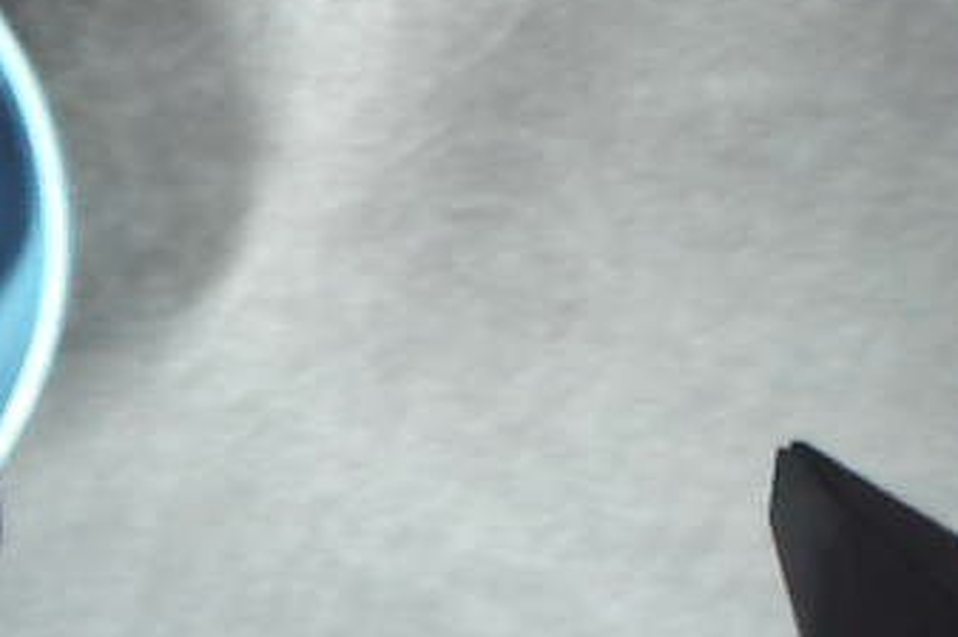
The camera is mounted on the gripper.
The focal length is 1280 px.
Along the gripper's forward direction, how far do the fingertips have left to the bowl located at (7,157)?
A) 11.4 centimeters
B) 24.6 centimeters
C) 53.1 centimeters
A
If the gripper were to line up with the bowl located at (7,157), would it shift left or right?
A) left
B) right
A
